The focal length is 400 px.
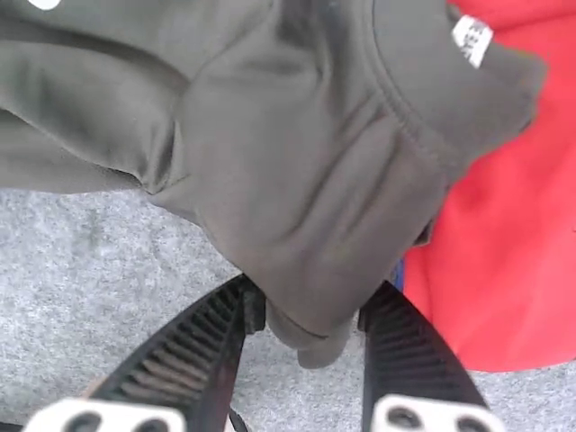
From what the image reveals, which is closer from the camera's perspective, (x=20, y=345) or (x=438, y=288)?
(x=438, y=288)

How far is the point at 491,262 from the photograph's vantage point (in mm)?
158

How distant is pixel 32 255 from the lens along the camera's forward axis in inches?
7.99

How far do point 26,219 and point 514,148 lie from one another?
0.706ft

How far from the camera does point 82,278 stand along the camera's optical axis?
0.208 meters

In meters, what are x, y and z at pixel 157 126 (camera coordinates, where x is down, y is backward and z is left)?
(-0.033, -0.150, 0.051)

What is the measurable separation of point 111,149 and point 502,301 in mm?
165

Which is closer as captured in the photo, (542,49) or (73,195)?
(542,49)

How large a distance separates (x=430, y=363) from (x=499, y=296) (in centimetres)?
8.8

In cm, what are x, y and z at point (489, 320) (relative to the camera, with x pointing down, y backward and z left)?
(4.3, -16.7, -7.9)

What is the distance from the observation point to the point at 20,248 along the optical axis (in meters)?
0.201

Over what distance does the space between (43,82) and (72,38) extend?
0.064ft

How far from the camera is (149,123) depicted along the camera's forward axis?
0.151 metres

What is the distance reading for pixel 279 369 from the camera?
0.232 m

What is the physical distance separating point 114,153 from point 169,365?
96 millimetres

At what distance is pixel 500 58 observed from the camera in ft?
0.397

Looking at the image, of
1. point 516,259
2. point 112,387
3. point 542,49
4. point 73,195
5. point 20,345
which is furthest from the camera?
point 20,345

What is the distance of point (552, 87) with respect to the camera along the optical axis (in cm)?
13.7

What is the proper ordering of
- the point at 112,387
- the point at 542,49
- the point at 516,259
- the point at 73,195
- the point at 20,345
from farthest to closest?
the point at 20,345, the point at 73,195, the point at 516,259, the point at 542,49, the point at 112,387

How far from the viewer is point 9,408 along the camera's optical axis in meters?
0.241

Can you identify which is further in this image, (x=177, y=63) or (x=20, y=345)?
(x=20, y=345)

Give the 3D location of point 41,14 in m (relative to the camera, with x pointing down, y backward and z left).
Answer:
(-0.074, -0.148, 0.093)

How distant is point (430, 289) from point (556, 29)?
0.099 meters
